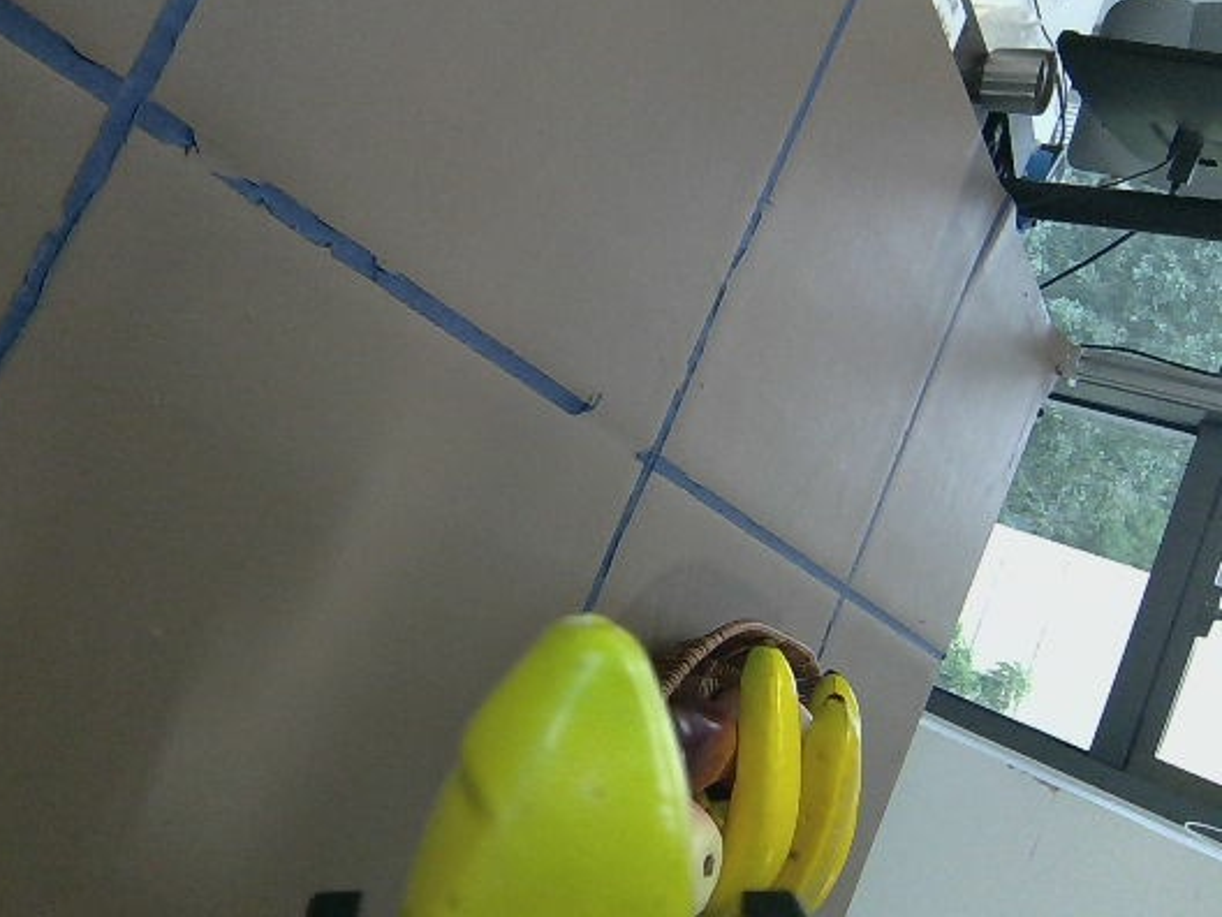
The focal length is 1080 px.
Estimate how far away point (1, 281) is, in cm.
32.7
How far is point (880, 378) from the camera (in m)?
0.885
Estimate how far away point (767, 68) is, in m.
0.631
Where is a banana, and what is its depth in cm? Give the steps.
Location: (767, 788)
Opposite edges: (737, 781), (798, 791)
Span in pixels = √((798 − 737)² + (791 − 781)²) = 62 px
Physical span ≈ 3.9 cm
Depth = focal length × physical span / span in pixels = 1080 × 3.9 / 62 = 67.9 cm
